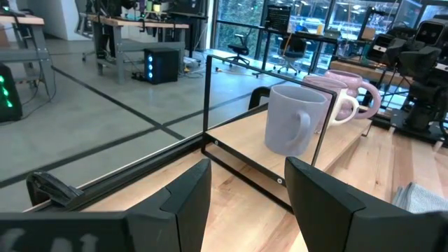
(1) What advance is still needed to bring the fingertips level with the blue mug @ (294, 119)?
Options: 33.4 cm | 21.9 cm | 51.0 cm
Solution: 21.9 cm
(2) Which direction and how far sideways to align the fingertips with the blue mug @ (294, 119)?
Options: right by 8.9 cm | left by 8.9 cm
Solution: right by 8.9 cm
